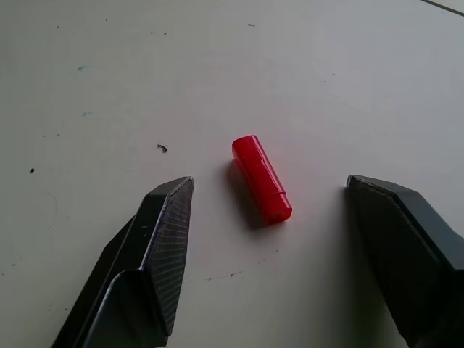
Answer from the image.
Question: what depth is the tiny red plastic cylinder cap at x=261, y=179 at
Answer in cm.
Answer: 10 cm

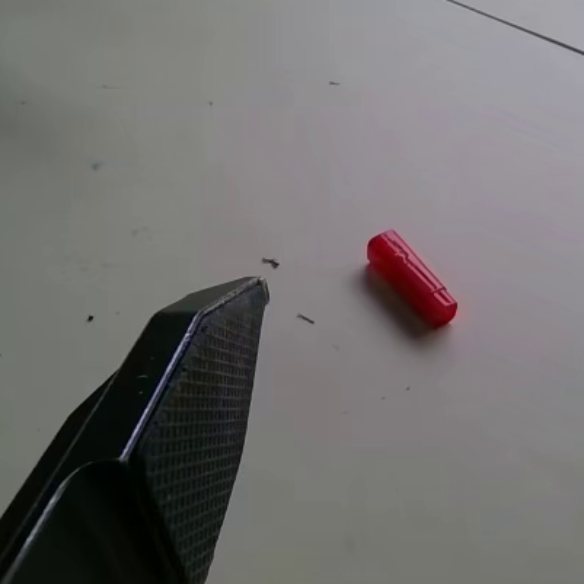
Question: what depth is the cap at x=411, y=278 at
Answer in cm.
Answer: 17 cm

